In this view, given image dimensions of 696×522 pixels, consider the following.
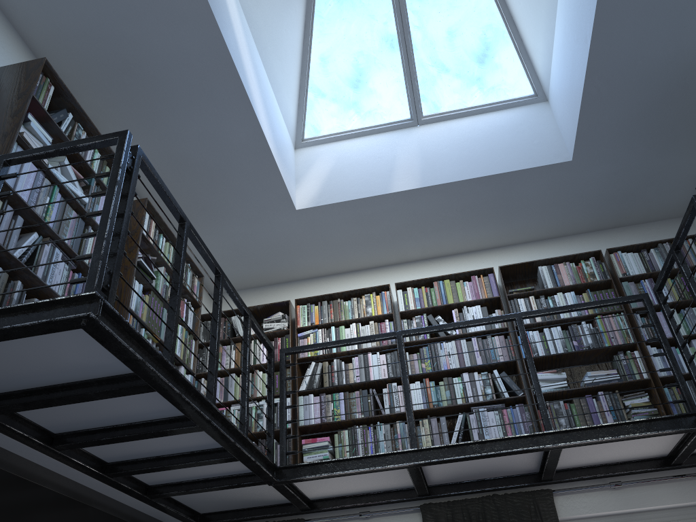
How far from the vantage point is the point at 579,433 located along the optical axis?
12.0ft

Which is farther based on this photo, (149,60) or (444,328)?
(444,328)

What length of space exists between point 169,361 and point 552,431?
7.73 ft

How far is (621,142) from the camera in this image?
15.0ft

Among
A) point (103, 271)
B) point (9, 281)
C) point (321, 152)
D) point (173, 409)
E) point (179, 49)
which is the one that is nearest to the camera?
point (103, 271)

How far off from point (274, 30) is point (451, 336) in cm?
277

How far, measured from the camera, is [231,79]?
3863mm

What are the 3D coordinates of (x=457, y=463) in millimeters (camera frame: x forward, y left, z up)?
(4036, -731, -1522)

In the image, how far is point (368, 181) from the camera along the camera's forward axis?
196 inches

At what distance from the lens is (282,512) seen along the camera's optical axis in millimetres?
4548

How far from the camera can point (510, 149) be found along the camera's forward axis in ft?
16.1

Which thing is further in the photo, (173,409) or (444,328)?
(444,328)

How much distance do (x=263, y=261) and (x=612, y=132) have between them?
309cm

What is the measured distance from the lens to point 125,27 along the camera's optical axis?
3512 mm

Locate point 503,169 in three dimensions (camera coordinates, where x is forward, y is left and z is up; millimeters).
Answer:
(4784, -1234, 534)

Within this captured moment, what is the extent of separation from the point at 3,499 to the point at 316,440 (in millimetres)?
2214

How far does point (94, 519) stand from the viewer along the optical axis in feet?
11.9

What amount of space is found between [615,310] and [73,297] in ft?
13.4

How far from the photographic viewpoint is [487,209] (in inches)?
202

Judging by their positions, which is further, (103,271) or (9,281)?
(9,281)

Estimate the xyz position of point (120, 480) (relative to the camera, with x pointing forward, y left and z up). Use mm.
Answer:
(3664, 1383, -1484)

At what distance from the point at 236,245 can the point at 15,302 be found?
8.75 feet

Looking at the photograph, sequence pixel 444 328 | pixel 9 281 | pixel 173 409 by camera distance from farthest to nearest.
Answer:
1. pixel 444 328
2. pixel 173 409
3. pixel 9 281
